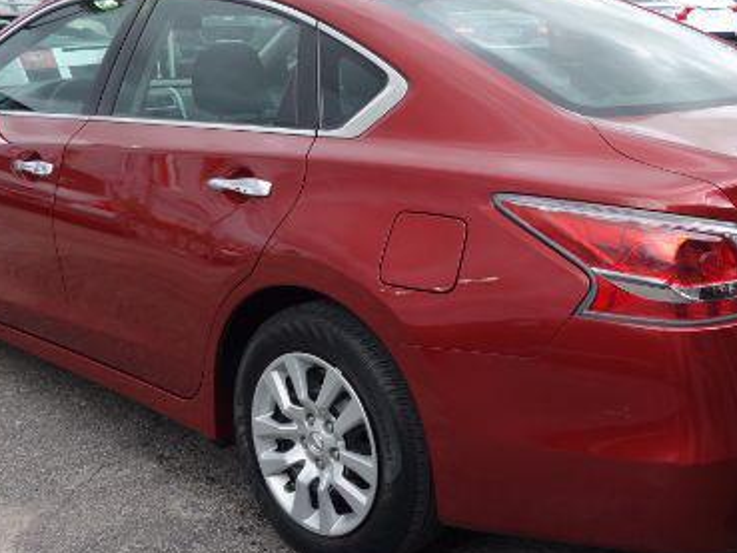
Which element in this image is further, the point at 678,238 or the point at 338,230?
the point at 338,230

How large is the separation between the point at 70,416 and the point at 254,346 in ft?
4.42

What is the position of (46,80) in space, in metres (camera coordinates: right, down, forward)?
(-1.11, -0.68, 3.99)

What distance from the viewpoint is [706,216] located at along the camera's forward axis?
7.59ft

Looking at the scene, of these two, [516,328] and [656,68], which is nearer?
[516,328]

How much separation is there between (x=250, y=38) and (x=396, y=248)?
952 mm

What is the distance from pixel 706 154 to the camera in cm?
246

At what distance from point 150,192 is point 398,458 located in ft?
3.70

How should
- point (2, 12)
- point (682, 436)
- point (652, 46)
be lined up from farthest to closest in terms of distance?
point (2, 12), point (652, 46), point (682, 436)

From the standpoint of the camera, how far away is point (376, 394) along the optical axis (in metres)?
2.77

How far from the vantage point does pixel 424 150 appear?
272 centimetres

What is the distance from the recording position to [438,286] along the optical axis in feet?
8.44

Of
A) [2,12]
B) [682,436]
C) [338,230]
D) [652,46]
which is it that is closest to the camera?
[682,436]

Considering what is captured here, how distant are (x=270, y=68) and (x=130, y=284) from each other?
2.59ft

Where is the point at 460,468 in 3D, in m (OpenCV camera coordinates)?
(0.21, 0.44, 2.63)

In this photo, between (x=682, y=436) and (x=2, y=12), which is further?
(x=2, y=12)

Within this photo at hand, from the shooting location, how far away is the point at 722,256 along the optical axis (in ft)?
7.58

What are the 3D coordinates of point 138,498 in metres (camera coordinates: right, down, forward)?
(-0.70, 0.68, 3.53)

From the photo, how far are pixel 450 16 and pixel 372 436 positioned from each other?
115cm

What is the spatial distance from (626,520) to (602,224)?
2.07ft

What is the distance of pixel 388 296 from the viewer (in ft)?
8.70

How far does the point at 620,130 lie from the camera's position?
260 centimetres

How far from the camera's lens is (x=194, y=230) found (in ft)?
10.5
